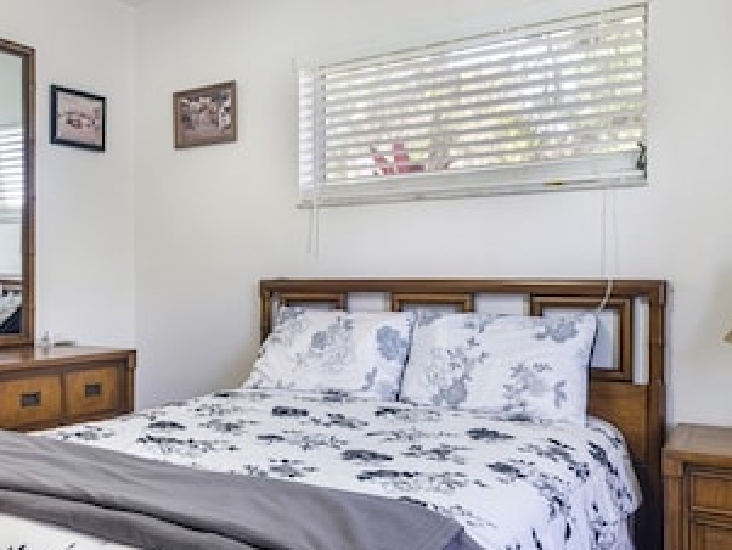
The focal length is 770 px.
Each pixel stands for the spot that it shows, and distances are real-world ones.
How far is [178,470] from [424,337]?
1.43 m

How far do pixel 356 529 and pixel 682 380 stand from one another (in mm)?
1859

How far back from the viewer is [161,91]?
152 inches

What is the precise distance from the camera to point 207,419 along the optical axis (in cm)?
230

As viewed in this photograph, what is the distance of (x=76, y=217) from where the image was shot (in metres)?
3.58

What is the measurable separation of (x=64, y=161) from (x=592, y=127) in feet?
7.53

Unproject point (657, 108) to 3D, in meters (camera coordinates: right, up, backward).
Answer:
(0.96, 0.55, -2.84)

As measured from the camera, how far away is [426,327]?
2.85m

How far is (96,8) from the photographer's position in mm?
3725

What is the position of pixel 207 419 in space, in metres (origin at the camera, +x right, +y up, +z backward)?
(-0.49, -0.45, -2.30)

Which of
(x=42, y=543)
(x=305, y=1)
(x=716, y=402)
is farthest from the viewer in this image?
(x=305, y=1)

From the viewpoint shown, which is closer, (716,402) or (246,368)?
(716,402)

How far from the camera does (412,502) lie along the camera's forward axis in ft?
4.90

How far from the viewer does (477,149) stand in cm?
313

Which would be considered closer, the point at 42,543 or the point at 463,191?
the point at 42,543

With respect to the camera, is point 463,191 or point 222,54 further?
point 222,54

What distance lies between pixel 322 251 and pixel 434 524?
7.25 ft

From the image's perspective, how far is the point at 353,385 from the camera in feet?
9.13

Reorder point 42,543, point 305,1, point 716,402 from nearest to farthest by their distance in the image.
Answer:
point 42,543, point 716,402, point 305,1

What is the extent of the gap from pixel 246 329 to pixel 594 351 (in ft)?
5.08

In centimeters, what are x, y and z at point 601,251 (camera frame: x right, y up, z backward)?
(80, 7, -290)

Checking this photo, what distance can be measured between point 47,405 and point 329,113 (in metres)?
1.73

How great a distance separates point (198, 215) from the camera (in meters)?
3.74
